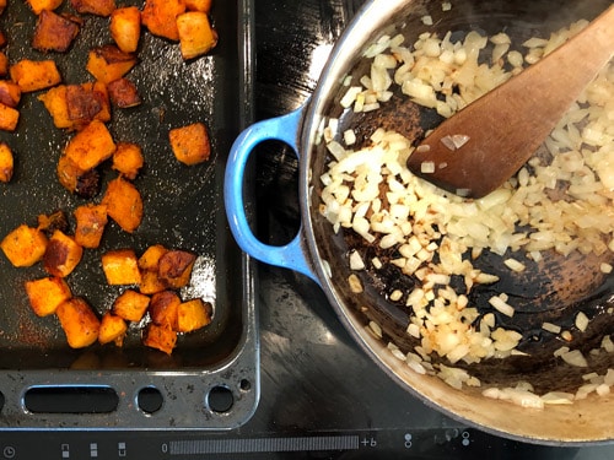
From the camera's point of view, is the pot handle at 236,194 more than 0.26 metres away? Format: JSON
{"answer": true}
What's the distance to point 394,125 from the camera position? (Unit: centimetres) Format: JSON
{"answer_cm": 75.4}
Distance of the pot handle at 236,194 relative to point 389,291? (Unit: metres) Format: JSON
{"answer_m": 0.161}
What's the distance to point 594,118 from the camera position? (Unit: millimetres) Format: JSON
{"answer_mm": 744}
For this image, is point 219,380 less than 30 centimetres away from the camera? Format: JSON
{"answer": false}
